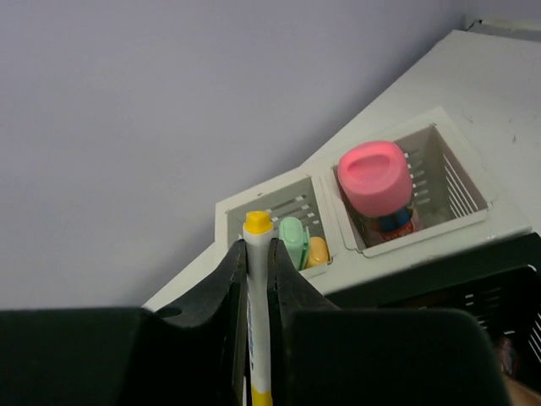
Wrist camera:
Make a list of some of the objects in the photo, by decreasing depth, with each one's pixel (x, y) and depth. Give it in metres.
- white plastic basket: [461, 206], 0.218 m
- pink bottle: [374, 177], 0.195 m
- black plastic basket: [500, 284], 0.163 m

